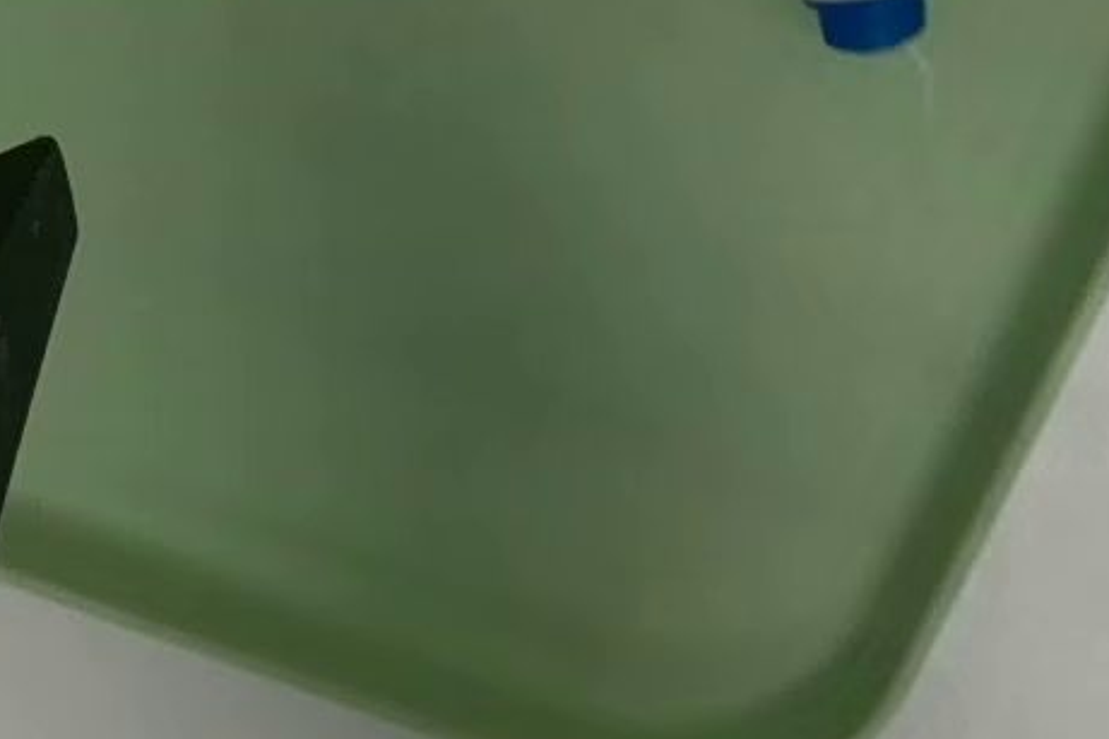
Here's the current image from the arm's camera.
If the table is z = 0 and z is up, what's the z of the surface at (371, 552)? 0.000 m
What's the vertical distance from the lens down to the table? 0.208 m
